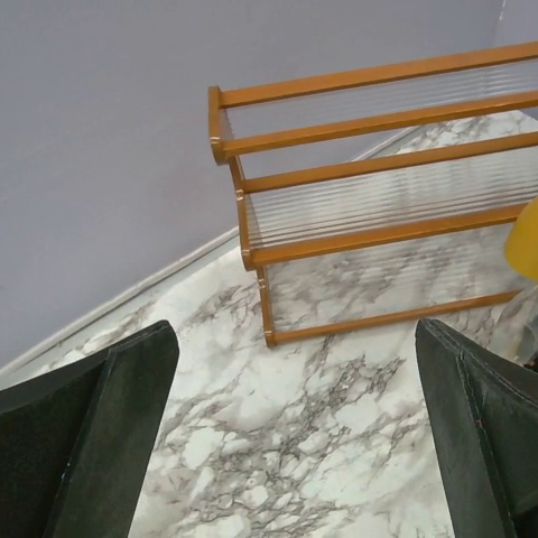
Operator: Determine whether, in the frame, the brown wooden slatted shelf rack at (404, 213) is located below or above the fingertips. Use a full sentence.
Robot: In the frame, the brown wooden slatted shelf rack at (404, 213) is above the fingertips.
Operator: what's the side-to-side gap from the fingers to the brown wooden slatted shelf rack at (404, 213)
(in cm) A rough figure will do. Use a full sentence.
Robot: The side-to-side move that centers the gripper on the brown wooden slatted shelf rack at (404, 213) is 12 centimeters right.
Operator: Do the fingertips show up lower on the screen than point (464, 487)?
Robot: No.
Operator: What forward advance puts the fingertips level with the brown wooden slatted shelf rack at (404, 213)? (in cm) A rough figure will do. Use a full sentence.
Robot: In the pointing direction, the distance still to close between the jaws and the brown wooden slatted shelf rack at (404, 213) is 34 centimeters.
